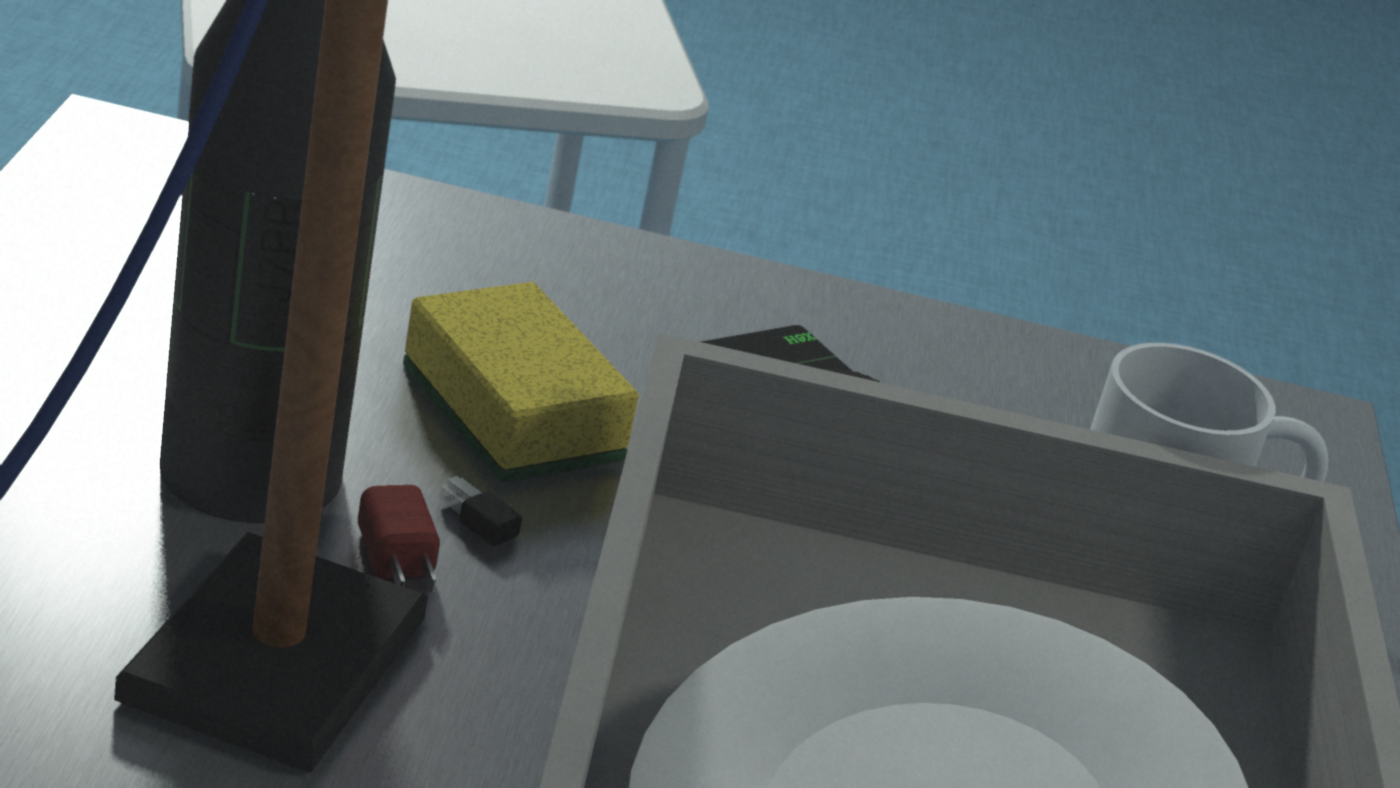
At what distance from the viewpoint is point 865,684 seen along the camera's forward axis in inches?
34.80

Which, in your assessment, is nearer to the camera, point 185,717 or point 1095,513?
point 185,717

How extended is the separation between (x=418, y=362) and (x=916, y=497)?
23.4 cm

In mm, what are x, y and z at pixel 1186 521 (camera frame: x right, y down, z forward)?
(207, 54, 1010)

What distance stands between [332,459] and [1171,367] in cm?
37.8

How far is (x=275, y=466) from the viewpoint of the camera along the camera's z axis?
33.15 inches

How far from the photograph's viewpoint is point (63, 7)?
3.01 m

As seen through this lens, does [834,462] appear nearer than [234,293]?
No

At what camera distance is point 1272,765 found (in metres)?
0.95

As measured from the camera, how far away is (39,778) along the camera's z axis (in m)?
0.82

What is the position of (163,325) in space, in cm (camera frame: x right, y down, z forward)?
(-24.3, -3.1, 107.8)

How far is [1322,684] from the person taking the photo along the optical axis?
93.8 cm

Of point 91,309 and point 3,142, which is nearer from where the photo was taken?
point 91,309

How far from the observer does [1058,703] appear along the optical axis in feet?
2.87

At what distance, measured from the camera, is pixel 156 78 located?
9.482 feet

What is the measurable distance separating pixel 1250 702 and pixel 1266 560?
0.07 metres

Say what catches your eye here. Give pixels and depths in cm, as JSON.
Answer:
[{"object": "sponge", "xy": [519, 380], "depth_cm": 102.7}, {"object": "charger", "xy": [399, 533], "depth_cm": 94.1}]

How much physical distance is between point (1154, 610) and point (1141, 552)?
0.095ft
